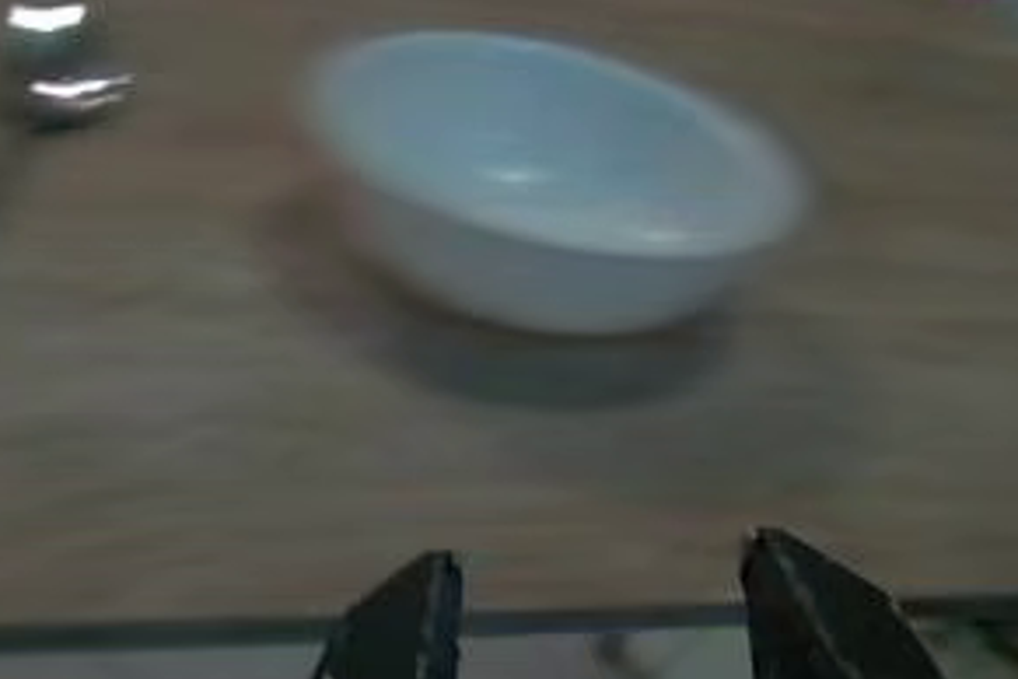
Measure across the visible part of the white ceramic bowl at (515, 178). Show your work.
True span ≈ 13.1 cm
Edge pixels: (311, 120), (765, 250)
Span in pixels = √((765 - 311)² + (250 - 120)²) = 472 px
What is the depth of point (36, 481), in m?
0.32
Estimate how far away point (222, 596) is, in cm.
29.7
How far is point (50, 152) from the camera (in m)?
0.45
